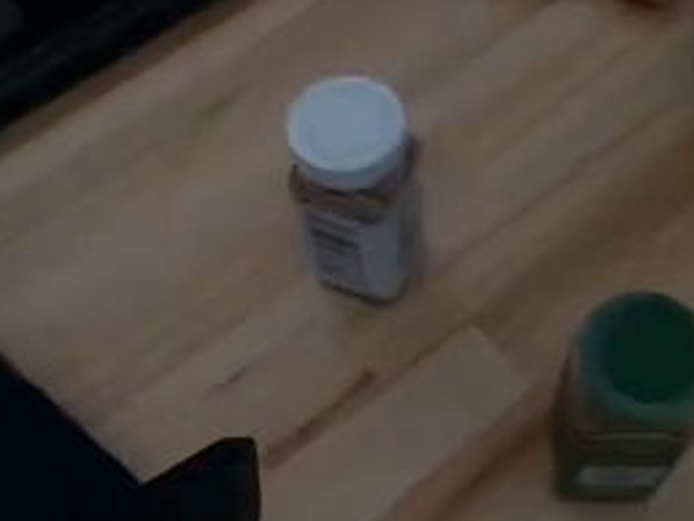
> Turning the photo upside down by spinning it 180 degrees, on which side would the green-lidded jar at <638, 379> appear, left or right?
left
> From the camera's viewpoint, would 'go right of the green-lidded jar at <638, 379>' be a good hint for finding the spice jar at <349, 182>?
no
